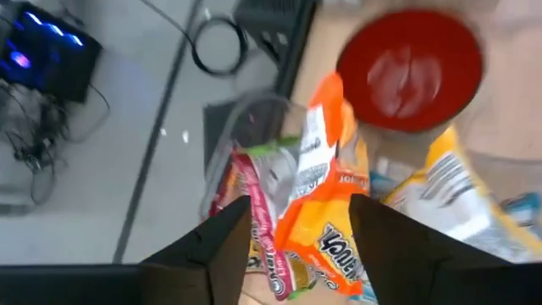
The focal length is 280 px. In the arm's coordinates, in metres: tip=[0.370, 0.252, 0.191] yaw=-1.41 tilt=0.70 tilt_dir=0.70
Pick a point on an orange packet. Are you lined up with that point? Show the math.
Orange packet: pixel (332, 199)
Spot straight below the gripper: (323, 207)
Gap right in the image ≈ 0.004 m
Gap up in the image ≈ 0.004 m
Image right, in the arm's axes = (cos(yaw), sin(yaw)) = (cos(-1.41), sin(-1.41)) = (0.160, -0.987)
Image up, in the arm's axes = (-sin(yaw), cos(yaw)) = (0.987, 0.160)
Move = gap right × image right + gap up × image up = 0.004 × (0.160, -0.987) + 0.004 × (0.987, 0.160) = (0.005, -0.003) m
Goal = tip + move = (0.370, 0.252) + (0.005, -0.003) = (0.375, 0.249) m
Distance to move = √(0.005² + (-0.003)²) = 0.006 m
Lined up (within 0.02 m)? 0.006 < 0.02, so yes
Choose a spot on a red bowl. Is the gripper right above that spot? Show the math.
Red bowl: pixel (411, 68)
Spot straight below the gripper: (323, 207)
Gap right in the image ≈ 0.062 m
Gap up in the image ≈ 0.130 m
Image right, in the arm's axes = (cos(yaw), sin(yaw)) = (cos(-1.41), sin(-1.41)) = (0.160, -0.987)
Image up, in the arm's axes = (-sin(yaw), cos(yaw)) = (0.987, 0.160)
Move = gap right × image right + gap up × image up = 0.062 × (0.160, -0.987) + 0.130 × (0.987, 0.160) = (0.138, -0.040) m
Goal = tip + move = (0.370, 0.252) + (0.138, -0.040) = (0.508, 0.212) m
Distance to move = √(0.138² + (-0.040)²) = 0.144 m
Lined up (within 0.02 m)? 0.144 ≥ 0.02, so no
